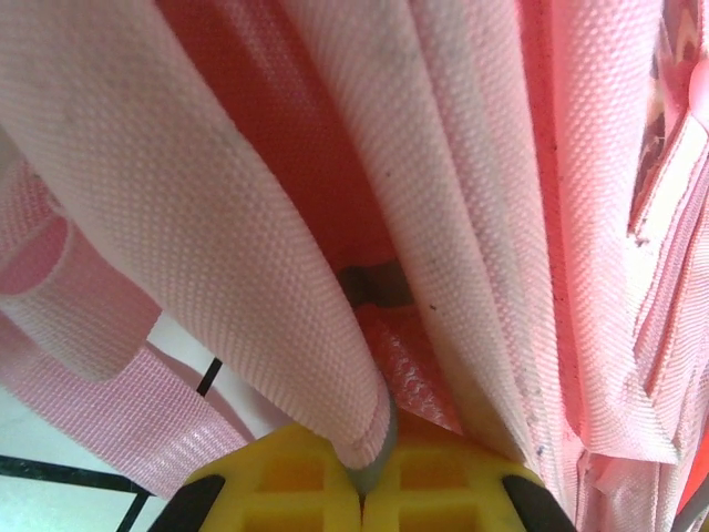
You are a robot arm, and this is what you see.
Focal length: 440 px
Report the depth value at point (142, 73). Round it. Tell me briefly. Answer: Point (142, 73) is at a depth of 5 cm.
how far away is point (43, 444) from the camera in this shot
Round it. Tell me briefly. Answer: The distance from the camera to point (43, 444) is 10 cm.
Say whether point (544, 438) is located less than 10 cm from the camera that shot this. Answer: yes
